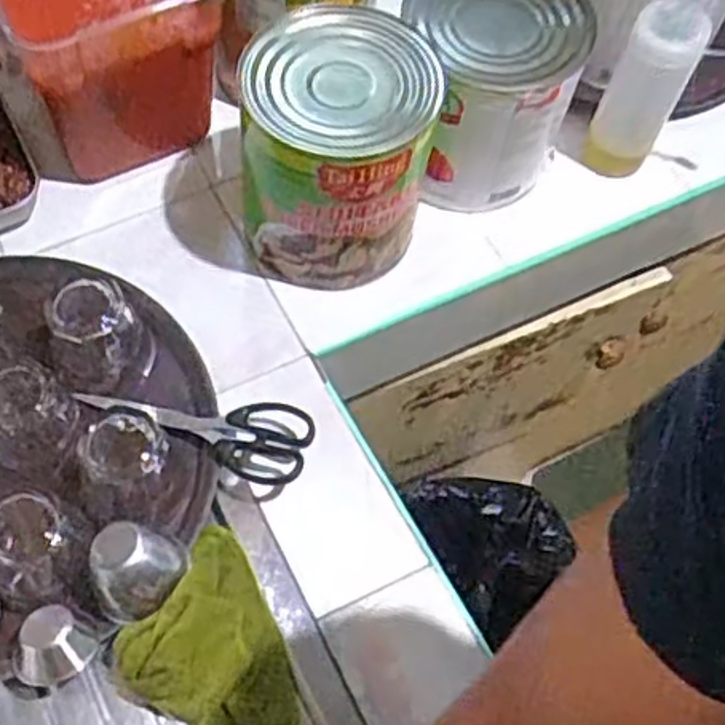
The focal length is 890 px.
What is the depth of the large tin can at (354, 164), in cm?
73.9
